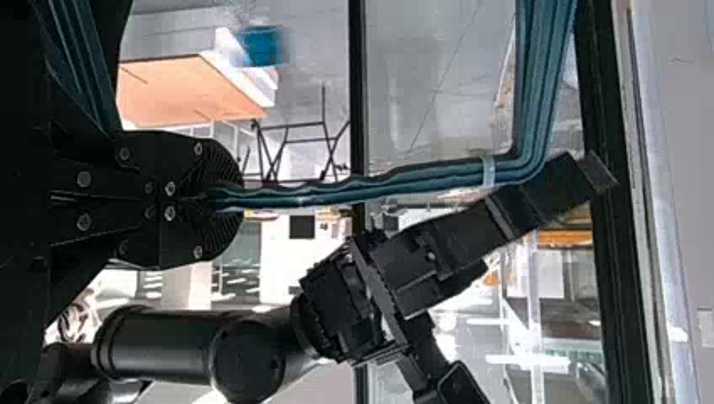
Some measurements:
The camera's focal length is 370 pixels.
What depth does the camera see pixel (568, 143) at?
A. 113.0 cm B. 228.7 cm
A

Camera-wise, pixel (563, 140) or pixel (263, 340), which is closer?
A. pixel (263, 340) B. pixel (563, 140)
A

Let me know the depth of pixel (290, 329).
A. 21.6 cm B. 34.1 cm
B

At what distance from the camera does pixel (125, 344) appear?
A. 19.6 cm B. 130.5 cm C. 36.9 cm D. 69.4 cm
C

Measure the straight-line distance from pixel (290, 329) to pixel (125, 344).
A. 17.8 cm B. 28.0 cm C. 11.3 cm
A

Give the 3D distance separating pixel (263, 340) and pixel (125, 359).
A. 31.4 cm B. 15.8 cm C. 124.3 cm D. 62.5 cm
B

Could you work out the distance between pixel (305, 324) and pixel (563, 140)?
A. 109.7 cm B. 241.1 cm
A

